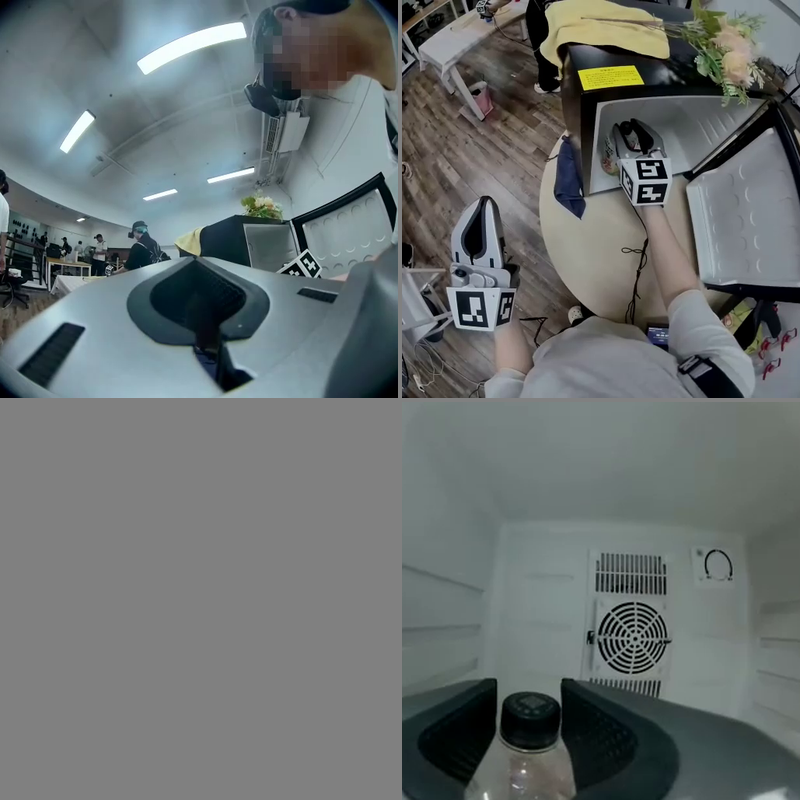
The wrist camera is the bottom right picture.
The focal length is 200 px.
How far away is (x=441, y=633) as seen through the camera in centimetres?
12.1

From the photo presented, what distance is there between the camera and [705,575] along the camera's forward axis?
0.856 feet

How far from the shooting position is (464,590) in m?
0.150

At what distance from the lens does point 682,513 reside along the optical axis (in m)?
0.226

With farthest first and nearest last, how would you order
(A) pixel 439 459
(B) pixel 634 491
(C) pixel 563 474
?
(B) pixel 634 491
(C) pixel 563 474
(A) pixel 439 459

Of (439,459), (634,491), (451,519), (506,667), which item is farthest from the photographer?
(506,667)

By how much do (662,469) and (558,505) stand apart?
0.112 metres

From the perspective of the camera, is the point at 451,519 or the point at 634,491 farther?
the point at 634,491

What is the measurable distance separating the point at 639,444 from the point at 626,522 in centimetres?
11.7

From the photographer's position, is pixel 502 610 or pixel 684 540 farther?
pixel 684 540

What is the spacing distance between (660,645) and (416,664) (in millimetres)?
245

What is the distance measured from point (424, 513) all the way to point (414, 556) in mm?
31

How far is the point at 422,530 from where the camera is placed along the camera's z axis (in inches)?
3.35

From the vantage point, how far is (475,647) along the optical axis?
0.180 meters

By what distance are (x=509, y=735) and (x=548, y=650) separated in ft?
0.468

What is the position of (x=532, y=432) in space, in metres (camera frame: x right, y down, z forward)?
(-0.038, -0.118, 0.103)

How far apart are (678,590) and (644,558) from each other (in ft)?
0.186

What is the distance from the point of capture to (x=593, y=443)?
0.403ft

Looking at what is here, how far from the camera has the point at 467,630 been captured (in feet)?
0.528

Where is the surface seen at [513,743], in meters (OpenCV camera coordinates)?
(-0.038, 0.074, 0.082)

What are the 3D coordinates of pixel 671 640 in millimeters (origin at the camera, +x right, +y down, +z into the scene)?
(86, 47, 247)

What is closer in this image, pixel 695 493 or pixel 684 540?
pixel 695 493

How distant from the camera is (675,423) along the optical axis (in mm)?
112
